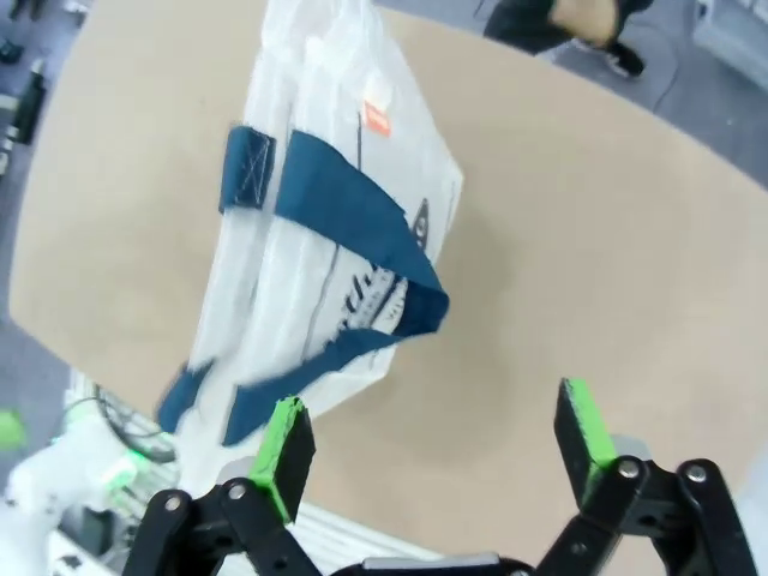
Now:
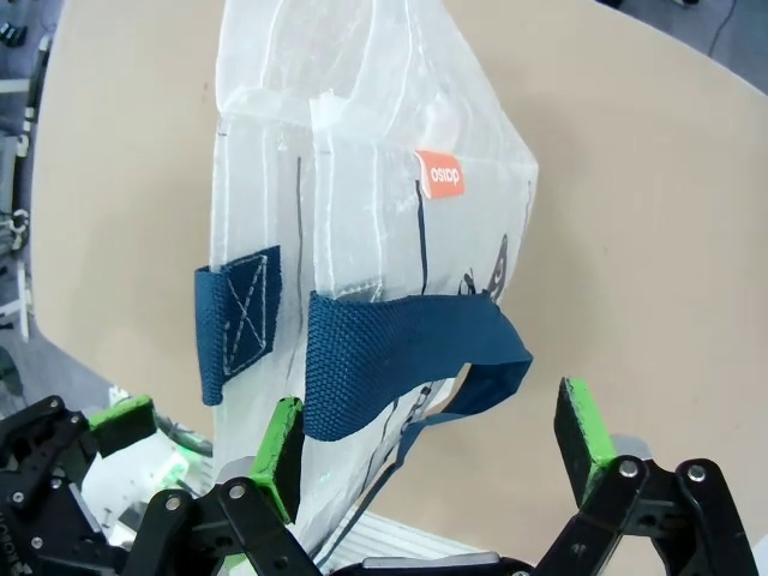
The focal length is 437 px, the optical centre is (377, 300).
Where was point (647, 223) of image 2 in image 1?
[562, 227]
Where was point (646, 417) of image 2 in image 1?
hidden
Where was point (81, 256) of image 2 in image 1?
[70, 246]
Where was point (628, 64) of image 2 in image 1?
[549, 103]
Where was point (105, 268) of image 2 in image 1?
[92, 258]
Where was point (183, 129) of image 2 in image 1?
[185, 139]
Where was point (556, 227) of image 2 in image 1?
[486, 229]
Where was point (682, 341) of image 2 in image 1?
[599, 327]
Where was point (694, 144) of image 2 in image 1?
[603, 164]
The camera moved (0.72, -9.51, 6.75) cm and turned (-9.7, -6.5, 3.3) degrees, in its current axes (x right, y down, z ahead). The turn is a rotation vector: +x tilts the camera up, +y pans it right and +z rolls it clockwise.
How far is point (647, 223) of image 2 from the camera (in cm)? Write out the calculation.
In image 1: (562, 227)
Lens distortion: too large to triangulate
Depth ≈ 32.3 cm
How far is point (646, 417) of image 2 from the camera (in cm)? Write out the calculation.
In image 1: hidden, so can't triangulate
Depth ≈ 36.2 cm
